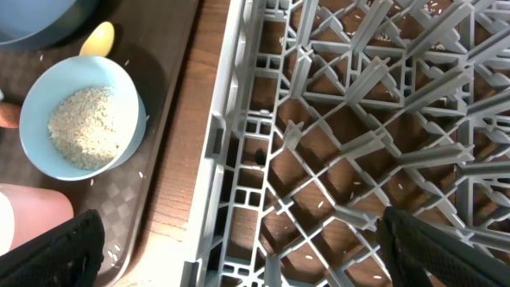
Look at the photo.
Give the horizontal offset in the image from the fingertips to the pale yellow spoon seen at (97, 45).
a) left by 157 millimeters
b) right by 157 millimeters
a) left by 157 millimeters
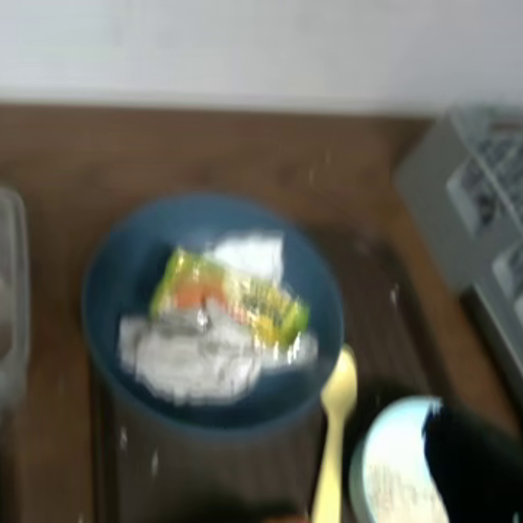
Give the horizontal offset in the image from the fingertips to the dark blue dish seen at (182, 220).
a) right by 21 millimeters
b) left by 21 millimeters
b) left by 21 millimeters
